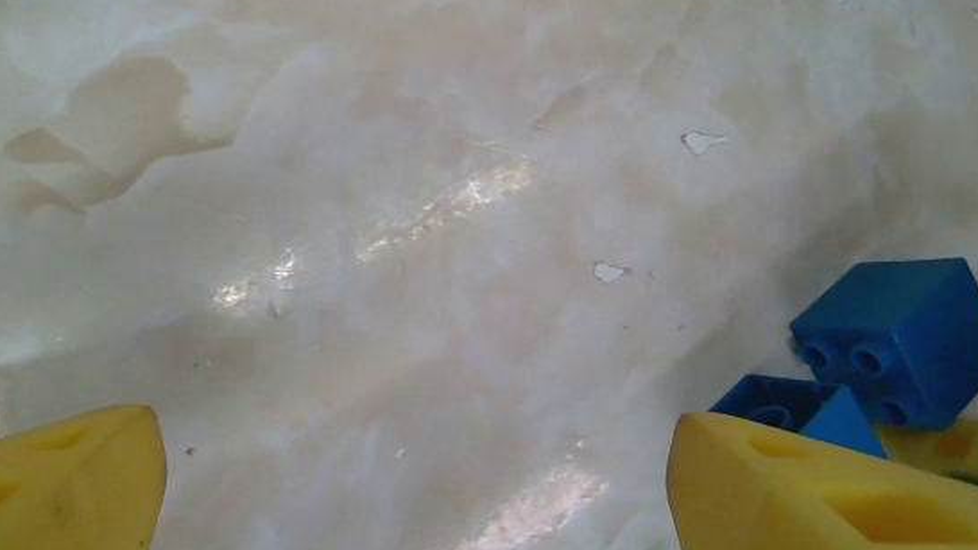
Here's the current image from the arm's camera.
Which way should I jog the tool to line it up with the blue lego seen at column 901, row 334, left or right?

Looks like right.

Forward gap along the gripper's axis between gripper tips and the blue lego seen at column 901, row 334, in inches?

Approx. 3.1 inches.

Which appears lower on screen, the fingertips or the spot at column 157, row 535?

The spot at column 157, row 535 is lower in the picture.

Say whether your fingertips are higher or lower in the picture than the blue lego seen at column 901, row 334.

In the picture, the fingertips appear lower than the blue lego seen at column 901, row 334.

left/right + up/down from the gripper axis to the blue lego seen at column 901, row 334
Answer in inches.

It's 5.0 inches to the right and 1.7 inches down.

